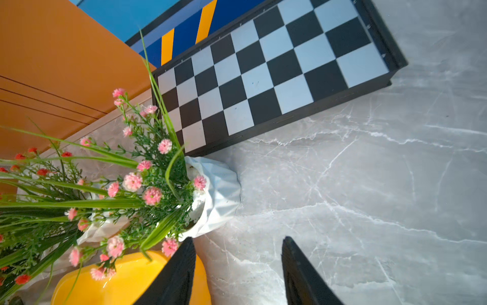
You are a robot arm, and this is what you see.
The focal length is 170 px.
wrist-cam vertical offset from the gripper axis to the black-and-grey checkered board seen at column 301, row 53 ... Up: 9.2cm.
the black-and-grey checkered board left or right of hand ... Right.
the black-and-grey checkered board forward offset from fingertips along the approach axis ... 17.0cm.
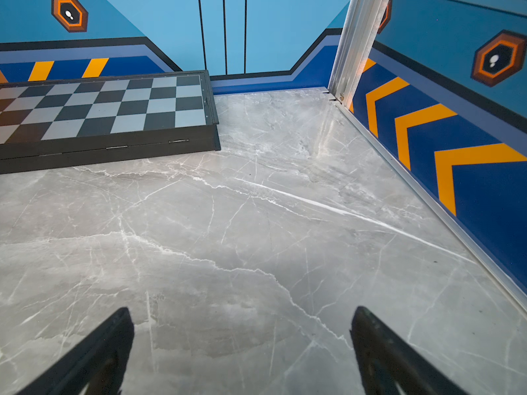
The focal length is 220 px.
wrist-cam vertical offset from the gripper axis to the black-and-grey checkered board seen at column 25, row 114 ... Up: 4.7cm.
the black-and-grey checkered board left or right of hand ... Left.
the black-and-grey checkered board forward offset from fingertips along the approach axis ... 22.1cm.
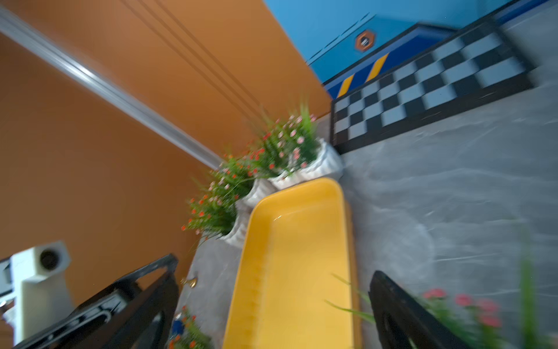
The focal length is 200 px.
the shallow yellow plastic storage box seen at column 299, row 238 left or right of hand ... Right.
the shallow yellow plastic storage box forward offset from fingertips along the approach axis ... 27.2cm.
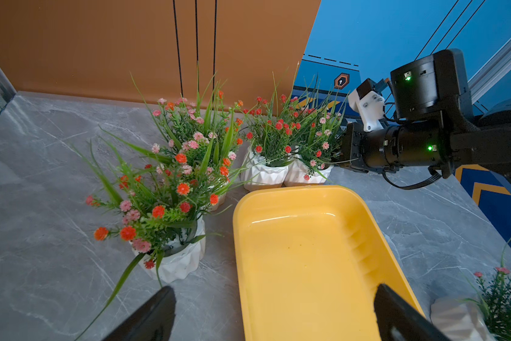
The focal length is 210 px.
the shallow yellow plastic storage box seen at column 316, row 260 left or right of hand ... Right.
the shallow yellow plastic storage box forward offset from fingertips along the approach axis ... 20.3cm.
